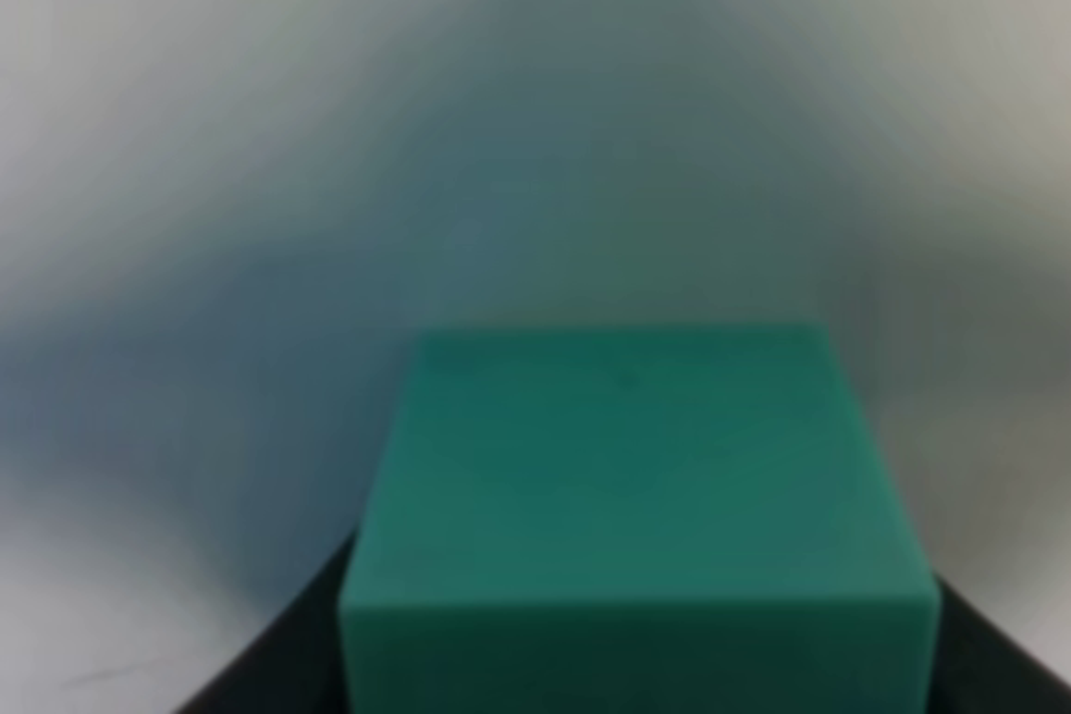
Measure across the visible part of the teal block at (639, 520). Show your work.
Actual span ≈ 4.0 cm
Endpoints: (365, 520), (905, 520)
Apparent span = 905 - 365 = 540 px
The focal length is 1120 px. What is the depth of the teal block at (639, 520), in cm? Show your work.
Depth = focal length · actual span / apparent span = 1120 · 4.0 / 540 = 8.3 cm
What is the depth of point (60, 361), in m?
0.102
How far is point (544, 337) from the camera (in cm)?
10.5
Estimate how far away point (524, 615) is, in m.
0.076
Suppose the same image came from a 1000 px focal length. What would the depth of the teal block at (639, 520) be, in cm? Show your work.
Depth = focal length · actual span / apparent span = 1000 · 4.0 / 540 = 7.4 cm
